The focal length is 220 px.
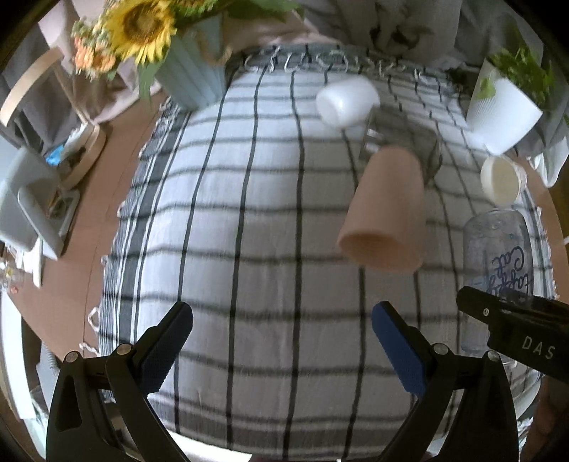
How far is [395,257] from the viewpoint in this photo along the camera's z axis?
0.176 metres

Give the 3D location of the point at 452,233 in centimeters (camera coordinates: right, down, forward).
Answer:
(20.1, -0.9, 19.9)

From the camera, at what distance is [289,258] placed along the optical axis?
20.8cm

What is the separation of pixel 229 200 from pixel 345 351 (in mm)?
194

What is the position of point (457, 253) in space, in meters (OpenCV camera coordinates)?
(0.202, 0.014, 0.190)

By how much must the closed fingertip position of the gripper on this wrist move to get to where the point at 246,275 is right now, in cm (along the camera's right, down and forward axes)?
(-3.3, -0.2, 7.5)

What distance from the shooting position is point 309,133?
0.861 ft

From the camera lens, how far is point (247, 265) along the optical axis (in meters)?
0.209

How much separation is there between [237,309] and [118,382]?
6.02 inches

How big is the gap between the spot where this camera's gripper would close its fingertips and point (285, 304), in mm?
67

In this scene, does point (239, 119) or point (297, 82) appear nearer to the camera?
point (239, 119)

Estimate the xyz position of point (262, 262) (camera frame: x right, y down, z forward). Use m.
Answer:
(-0.019, 0.020, 0.209)

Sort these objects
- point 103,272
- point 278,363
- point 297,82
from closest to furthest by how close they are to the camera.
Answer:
point 278,363, point 103,272, point 297,82

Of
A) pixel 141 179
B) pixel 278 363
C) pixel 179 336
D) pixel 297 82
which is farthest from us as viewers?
pixel 297 82

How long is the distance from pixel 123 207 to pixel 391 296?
35.5 cm

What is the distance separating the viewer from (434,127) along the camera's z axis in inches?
10.16

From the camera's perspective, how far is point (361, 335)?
0.176m

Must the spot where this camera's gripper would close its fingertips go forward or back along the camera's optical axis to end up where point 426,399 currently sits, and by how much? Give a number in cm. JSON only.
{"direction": "back", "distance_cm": 9.0}

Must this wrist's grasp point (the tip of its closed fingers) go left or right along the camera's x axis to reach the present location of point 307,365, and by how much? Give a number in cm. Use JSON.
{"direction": "right", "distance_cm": 2.4}

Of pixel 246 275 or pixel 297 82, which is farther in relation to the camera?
pixel 297 82

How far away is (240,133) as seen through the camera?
0.273 meters

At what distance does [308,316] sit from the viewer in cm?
18.8

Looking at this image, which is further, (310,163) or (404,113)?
(404,113)

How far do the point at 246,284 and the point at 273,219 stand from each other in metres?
0.072

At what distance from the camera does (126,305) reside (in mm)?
203

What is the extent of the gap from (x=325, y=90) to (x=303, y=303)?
0.809 feet

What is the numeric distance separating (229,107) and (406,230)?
319mm
